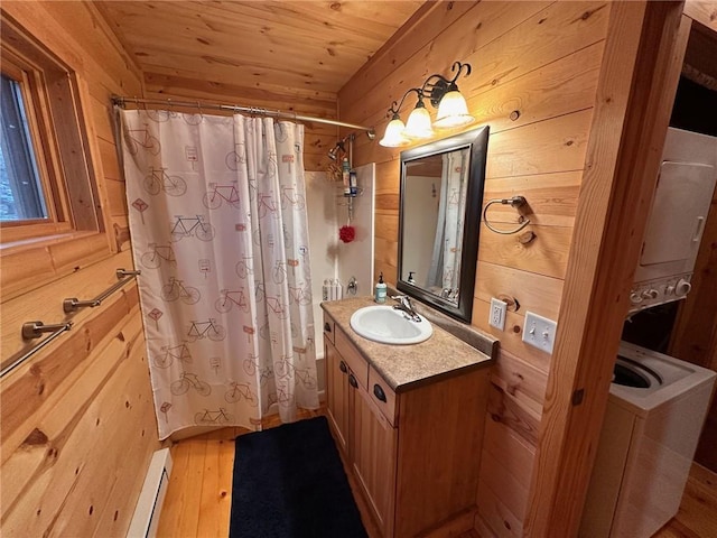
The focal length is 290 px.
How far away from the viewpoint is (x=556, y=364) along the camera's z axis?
0.91 meters

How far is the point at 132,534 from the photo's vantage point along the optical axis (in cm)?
120

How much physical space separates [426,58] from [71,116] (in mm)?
1472

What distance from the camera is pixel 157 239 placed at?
1.62m

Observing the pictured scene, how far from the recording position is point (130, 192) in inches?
59.3

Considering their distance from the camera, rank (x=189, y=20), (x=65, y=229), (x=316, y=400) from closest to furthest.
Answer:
(x=65, y=229) → (x=189, y=20) → (x=316, y=400)

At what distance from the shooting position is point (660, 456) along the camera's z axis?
1.12 m

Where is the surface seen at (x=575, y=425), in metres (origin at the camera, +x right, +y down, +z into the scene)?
(0.69, 0.49, 0.92)

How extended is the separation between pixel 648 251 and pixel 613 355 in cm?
49

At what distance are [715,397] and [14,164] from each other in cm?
320

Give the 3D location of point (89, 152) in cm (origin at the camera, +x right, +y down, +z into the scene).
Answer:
(-102, -44, 109)

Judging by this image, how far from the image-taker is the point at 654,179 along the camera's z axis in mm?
778

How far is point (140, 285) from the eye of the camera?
1.58 metres

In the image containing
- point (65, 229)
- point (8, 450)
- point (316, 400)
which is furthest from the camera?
point (316, 400)

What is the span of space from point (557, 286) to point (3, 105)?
1.76 metres

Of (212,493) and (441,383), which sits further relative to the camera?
(212,493)

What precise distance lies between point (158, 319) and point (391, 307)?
1.34 metres

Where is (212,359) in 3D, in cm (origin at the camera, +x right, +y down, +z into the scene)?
(-93, 57, 184)

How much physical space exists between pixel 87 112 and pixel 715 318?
307 cm

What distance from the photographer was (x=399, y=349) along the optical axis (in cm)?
121

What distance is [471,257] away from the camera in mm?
1210

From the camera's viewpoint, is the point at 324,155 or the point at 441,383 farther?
the point at 324,155

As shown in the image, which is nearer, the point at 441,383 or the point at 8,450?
the point at 8,450
